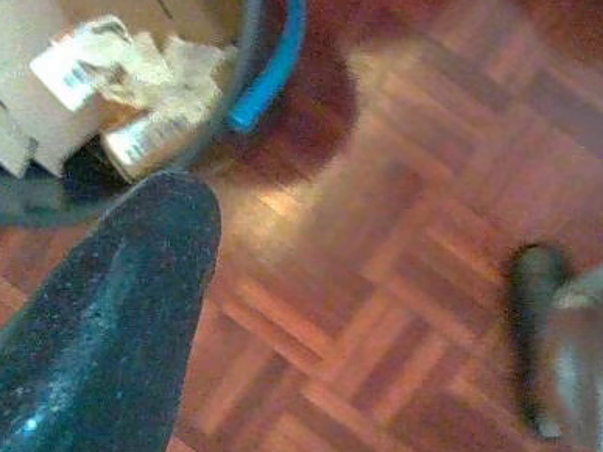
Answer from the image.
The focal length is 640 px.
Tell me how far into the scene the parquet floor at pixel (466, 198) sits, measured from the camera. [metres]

0.634 meters

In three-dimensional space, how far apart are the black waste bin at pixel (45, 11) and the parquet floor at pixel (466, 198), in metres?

0.417 meters

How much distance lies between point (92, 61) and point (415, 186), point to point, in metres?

0.324 meters

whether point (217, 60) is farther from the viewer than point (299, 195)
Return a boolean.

false

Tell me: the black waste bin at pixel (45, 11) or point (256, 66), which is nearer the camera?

point (256, 66)

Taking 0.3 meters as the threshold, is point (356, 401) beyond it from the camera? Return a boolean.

true

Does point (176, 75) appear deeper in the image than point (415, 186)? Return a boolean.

false

